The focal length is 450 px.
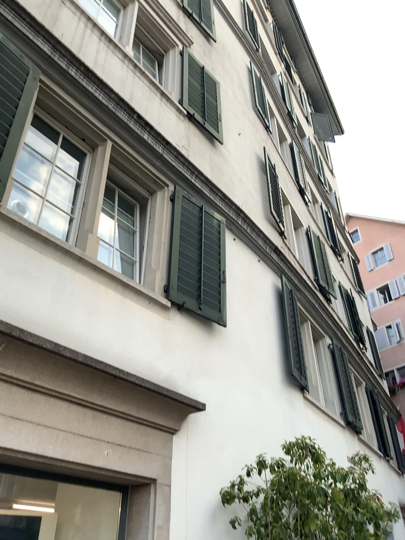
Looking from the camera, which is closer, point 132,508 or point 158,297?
point 132,508

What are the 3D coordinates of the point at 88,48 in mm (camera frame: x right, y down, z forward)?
(-1086, -2084, 4281)

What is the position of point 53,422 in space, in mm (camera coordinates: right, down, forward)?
(-869, 884, 2609)

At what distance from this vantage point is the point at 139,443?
10.2 feet

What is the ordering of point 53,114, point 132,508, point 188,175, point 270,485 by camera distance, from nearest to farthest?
point 132,508
point 270,485
point 53,114
point 188,175

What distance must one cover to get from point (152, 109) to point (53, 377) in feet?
10.5

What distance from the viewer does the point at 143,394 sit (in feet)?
10.4

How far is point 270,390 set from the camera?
493cm

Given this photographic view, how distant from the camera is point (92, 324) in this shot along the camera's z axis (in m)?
3.14

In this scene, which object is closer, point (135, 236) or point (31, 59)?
point (31, 59)

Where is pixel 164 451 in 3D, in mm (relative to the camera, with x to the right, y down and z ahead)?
(-282, 1330, 3291)

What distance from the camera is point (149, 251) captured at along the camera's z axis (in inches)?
164

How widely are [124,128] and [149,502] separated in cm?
311

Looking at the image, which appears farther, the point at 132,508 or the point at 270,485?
the point at 270,485

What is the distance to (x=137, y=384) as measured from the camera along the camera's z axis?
3.10 metres

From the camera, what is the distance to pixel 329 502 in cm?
327

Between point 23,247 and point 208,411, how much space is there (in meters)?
2.08

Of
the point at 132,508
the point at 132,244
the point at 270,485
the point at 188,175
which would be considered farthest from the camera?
the point at 188,175

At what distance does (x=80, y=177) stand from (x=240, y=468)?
287 cm

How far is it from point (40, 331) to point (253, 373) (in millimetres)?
2553

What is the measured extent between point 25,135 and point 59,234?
0.79 meters

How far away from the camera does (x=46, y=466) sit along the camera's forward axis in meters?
2.62

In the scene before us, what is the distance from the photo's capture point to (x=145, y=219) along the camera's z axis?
4367 millimetres
